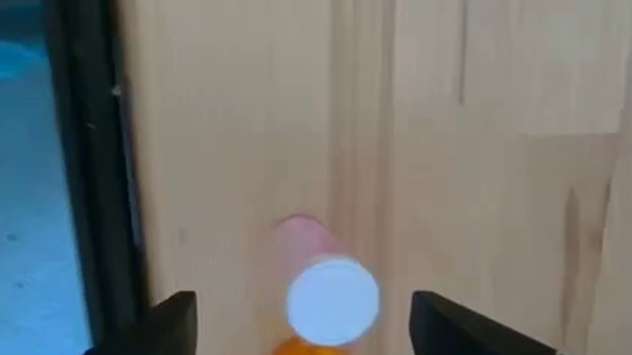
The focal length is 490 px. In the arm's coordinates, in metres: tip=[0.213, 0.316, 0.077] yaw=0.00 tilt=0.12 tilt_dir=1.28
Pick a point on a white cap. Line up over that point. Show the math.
White cap: pixel (332, 300)
Spot straight below the gripper: (298, 271)
Gap right in the picture ≈ 0.010 m
Gap up in the picture ≈ -0.008 m
Picture right, in the arm's axes = (cos(yaw), sin(yaw)) = (cos(0.00), sin(0.00)) = (1.000, 0.000)
Picture up, in the arm's axes = (-sin(yaw), cos(yaw)) = (0.000, 1.000)
Move = gap right × picture right + gap up × picture up = 0.010 × (1.000, 0.000) + (-0.008) × (0.000, 1.000) = (0.010, -0.008) m
Goal = tip + move = (0.213, 0.316) + (0.010, -0.008) = (0.223, 0.308) m
Length of the move = √(0.010² + (-0.008)²) = 0.013 m
Lined up before moving (within 0.02 m)? 0.013 < 0.02, so yes
